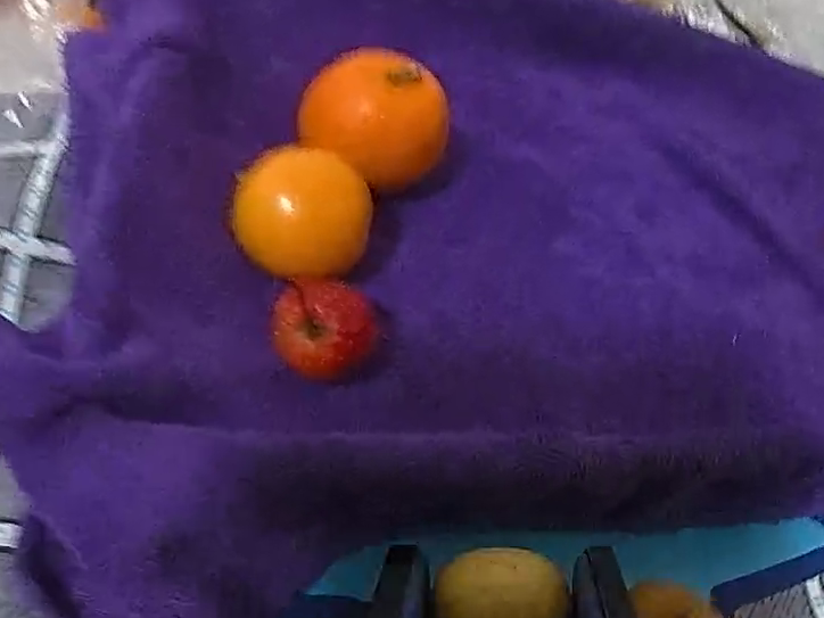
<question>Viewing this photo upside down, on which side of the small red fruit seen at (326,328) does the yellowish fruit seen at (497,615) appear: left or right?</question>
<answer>left</answer>
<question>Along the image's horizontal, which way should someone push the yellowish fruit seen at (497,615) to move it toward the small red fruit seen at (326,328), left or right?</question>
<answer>left</answer>
